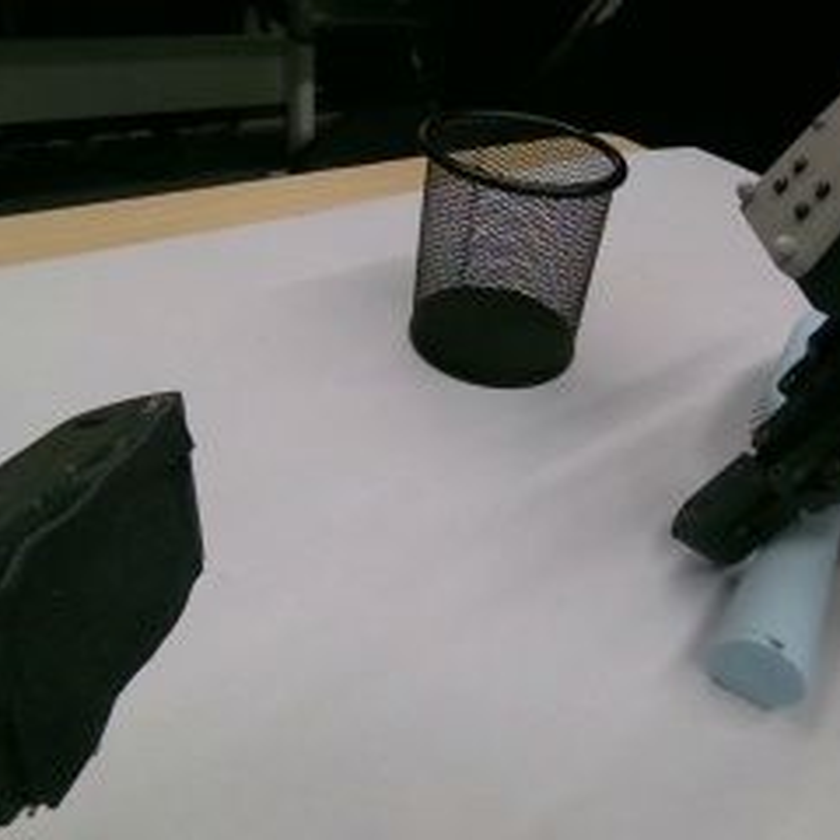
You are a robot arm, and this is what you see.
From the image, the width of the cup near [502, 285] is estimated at 0.075 metres.
